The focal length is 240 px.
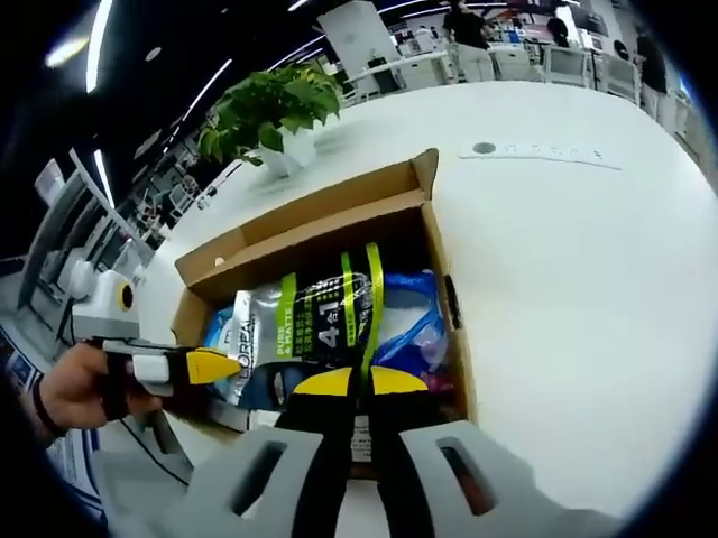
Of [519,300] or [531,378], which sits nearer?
[531,378]

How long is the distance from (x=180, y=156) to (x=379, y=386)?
6.426m

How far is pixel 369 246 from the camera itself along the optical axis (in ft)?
0.571

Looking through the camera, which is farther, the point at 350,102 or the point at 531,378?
the point at 350,102

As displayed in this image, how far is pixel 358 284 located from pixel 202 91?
20.932 feet

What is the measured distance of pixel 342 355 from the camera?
142mm

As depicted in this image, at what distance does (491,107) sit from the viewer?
0.402 meters

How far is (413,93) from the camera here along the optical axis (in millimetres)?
679

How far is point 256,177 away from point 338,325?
2.510ft

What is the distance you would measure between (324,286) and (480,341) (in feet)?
0.426

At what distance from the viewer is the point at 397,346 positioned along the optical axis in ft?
0.434

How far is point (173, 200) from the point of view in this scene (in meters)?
3.824

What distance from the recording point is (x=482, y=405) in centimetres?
13.1

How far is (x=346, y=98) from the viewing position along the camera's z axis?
3.705m

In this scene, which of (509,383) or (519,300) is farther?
(519,300)

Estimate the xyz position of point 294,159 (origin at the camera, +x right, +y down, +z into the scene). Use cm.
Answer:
(-16.5, -26.4, 53.6)

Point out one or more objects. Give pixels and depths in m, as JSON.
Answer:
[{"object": "table", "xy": [561, 280], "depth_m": 0.153}, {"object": "pouch", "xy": [320, 321], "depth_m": 0.161}, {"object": "box", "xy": [327, 202], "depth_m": 0.319}]

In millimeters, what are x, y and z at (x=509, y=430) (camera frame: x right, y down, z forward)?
(104, 116, 109)
